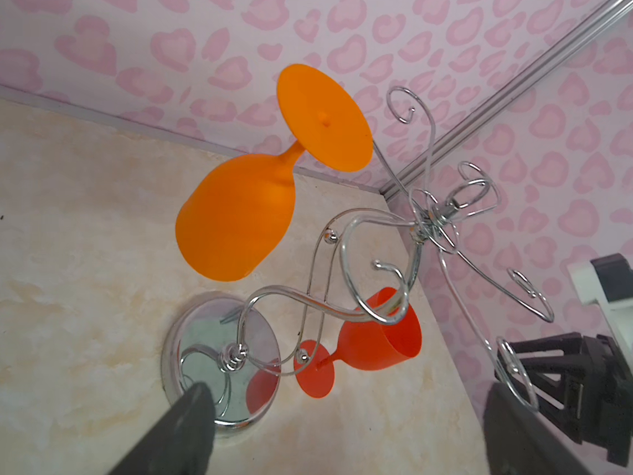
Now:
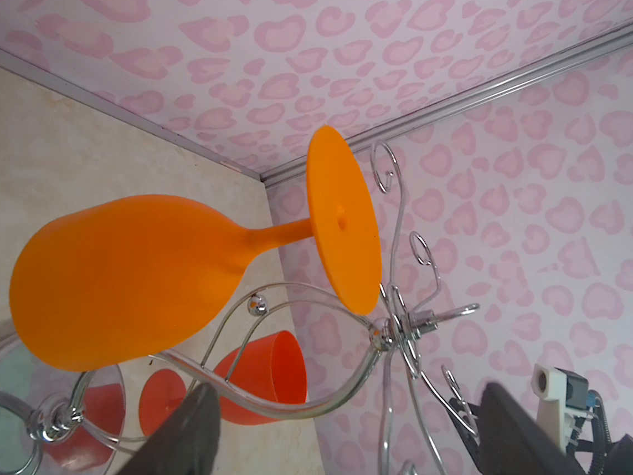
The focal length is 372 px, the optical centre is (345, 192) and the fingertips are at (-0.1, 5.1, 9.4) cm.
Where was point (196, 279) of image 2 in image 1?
[262, 193]
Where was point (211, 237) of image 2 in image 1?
[258, 168]
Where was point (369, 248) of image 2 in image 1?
[358, 140]
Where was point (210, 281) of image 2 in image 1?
[271, 192]
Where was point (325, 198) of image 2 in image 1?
[303, 107]
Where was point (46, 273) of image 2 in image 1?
[191, 222]
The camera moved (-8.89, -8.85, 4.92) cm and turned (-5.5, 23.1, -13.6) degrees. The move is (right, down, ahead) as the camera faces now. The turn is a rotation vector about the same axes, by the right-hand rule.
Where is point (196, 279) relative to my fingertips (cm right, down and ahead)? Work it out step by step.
Match in image 1: (262, 193)
Lens distortion: small
Corrected for the turn = (262, 193) rotated by (5.5, -23.1, 13.6) degrees = (86, 109)
Parallax in y = 109 − 279 = -170 px
Pixels from centre = 109 − 192 = -83 px
Depth = (focal length × move down − pixels from centre × move ahead) ÷ parallax = (372 × (-8.85) − (-83) × 4.92) ÷ (-170) = (-3292.2 − (-408.36)) ÷ (-170) = -2883.84 ÷ (-170) = 17.0 cm
Right of the camera ≈ -6.8 cm
Down from the camera ≈ 3.7 cm
Offset = (right, down, depth) − fingertips = (-6.8, 3.7, 17.0) − (-0.1, 5.1, 9.4) = (-6.7, -1.4, 7.6) cm
Between the fingers? no
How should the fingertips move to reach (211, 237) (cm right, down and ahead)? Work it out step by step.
Match in image 1: (258, 168)
Lens distortion: small
Corrected for the turn = (258, 168) rotated by (5.5, -23.1, 13.6) degrees = (86, 78)
Parallax in y = 78 − 237 = -159 px
Pixels from centre = 78 − 192 = -114 px
Depth = (focal length × move down − pixels from centre × move ahead) ÷ parallax = (372 × (-8.85) − (-114) × 4.92) ÷ (-159) = (-3292.2 − (-560.88)) ÷ (-159) = -2731.32 ÷ (-159) = 17.2 cm
Right of the camera = (x − centre x) × depth ÷ focal length = (211 − 345) × 17.2 ÷ 372 = -6.2 cm
Down from the camera = (y − centre y) × depth ÷ focal length = (237 − 192) × 17.2 ÷ 372 = 2.1 cm
Offset = (right, down, depth) − fingertips = (-6.2, 2.1, 17.2) − (-0.1, 5.1, 9.4) = (-6.1, -3.0, 7.8) cm
Between the fingers? no
